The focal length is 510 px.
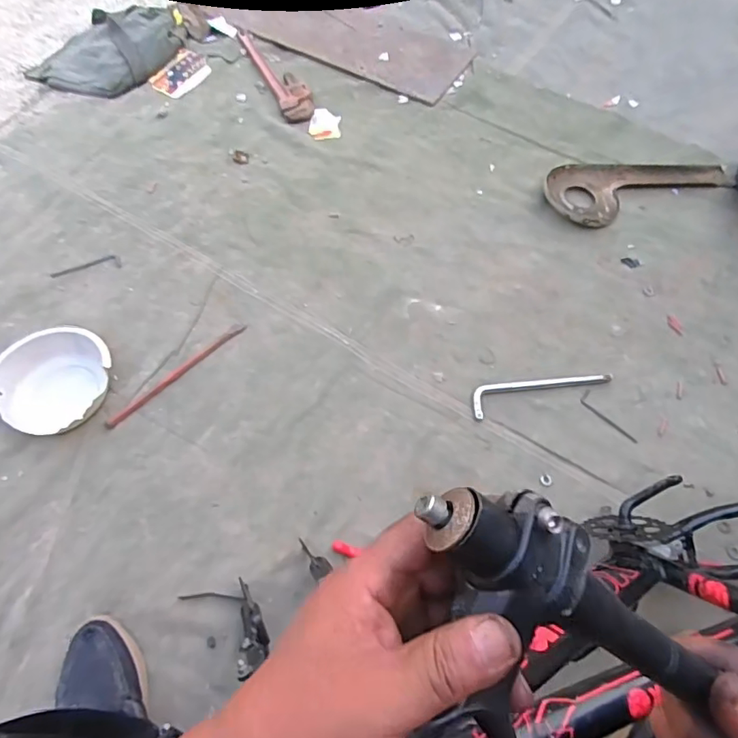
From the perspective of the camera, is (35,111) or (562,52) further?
(562,52)

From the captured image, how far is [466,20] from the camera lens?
1.35 metres

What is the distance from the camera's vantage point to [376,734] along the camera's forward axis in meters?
0.18

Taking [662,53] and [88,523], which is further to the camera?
[662,53]

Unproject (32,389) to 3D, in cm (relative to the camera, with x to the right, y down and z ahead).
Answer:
(-53.3, 3.3, 80.3)

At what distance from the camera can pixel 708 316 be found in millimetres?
937

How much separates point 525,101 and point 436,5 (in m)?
0.42

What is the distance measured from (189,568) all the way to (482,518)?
647 mm

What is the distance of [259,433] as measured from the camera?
82.7 cm

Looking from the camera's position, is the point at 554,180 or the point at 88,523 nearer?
the point at 88,523

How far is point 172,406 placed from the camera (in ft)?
2.76

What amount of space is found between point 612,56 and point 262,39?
895 mm

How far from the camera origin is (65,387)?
2.673 feet

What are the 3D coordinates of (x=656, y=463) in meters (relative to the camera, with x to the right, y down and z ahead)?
(0.453, 0.150, 0.798)

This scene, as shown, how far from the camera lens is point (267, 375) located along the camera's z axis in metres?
0.87

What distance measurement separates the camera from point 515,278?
972 millimetres

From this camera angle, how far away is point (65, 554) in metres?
0.73

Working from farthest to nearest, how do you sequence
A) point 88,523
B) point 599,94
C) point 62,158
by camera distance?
point 599,94, point 62,158, point 88,523

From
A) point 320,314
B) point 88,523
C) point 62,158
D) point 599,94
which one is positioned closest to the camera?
point 88,523

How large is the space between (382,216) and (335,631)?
3.037 ft

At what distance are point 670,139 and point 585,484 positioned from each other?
0.89m

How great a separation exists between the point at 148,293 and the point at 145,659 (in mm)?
599

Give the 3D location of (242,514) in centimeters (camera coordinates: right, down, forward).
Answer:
(-18.9, 21.7, 75.8)
